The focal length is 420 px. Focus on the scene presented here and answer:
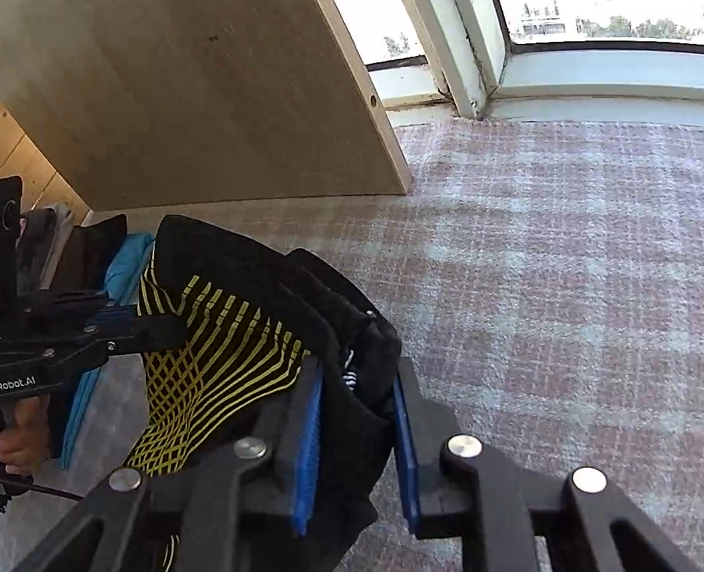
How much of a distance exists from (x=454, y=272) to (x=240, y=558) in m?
0.155

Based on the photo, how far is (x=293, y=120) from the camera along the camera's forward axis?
0.712 feet

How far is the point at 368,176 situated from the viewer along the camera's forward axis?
0.222 meters

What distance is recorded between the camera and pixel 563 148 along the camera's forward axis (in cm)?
18.6

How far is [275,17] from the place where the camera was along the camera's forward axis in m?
0.159

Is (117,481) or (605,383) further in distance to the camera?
(605,383)

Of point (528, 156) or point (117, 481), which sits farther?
point (528, 156)

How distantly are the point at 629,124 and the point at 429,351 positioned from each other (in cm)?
16.3

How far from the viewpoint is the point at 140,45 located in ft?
0.643

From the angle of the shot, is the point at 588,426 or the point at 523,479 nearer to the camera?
the point at 523,479

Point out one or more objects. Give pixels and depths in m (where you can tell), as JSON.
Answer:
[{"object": "garment", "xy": [234, 343]}, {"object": "blue cloth", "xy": [122, 276]}, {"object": "wooden panel", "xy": [166, 46], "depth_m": 0.192}]

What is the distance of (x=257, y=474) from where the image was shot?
2.84 inches

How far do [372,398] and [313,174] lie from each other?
16.4cm

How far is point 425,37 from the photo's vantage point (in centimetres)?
22.8

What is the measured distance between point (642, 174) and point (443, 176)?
0.349ft

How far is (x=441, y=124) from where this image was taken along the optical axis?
218mm

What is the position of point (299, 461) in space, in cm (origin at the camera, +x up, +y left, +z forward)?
(-3.5, 1.0, 7.6)

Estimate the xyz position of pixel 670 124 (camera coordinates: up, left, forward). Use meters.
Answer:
(0.086, -0.176, 0.165)
